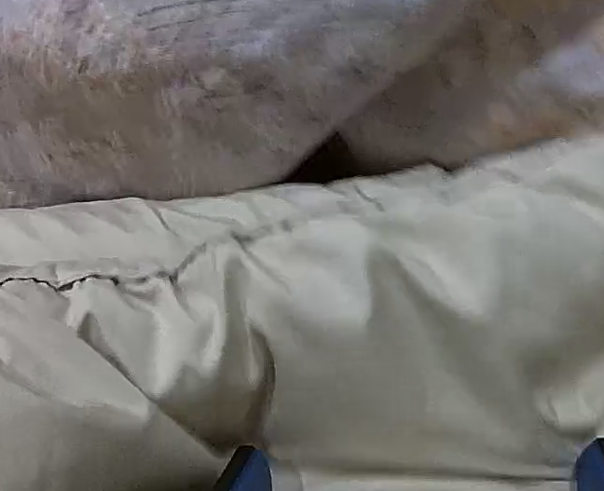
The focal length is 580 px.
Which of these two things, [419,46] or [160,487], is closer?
[160,487]

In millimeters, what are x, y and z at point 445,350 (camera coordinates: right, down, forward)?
(28, 20, 108)

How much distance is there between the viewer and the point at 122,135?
0.15m

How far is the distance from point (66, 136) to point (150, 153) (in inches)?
1.01

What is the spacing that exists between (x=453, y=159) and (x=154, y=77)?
0.09 m

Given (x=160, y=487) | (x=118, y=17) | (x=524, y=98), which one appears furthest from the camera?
(x=524, y=98)

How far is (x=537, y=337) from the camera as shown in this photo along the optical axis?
0.347 feet

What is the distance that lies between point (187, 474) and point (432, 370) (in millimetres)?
53

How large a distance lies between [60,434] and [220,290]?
4.4 cm

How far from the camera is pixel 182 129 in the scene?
0.504ft

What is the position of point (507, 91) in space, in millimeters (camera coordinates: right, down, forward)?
(56, -45, 151)

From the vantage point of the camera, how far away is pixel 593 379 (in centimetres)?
10.8

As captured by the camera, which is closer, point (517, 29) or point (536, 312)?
point (536, 312)

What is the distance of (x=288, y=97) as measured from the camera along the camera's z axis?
5.83 inches

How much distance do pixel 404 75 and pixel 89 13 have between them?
0.09 m

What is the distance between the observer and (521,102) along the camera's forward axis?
0.15 metres

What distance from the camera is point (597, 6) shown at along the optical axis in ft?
0.44

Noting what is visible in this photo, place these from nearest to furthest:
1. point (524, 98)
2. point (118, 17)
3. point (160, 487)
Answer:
point (160, 487) → point (118, 17) → point (524, 98)

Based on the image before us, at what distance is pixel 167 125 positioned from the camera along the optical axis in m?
0.15

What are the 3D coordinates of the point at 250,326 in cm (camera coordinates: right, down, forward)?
(-1.1, 1.6, 11.5)

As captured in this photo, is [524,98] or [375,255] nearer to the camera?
[375,255]

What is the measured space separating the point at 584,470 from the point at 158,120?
0.439 ft

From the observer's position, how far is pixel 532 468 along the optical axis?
0.351 feet
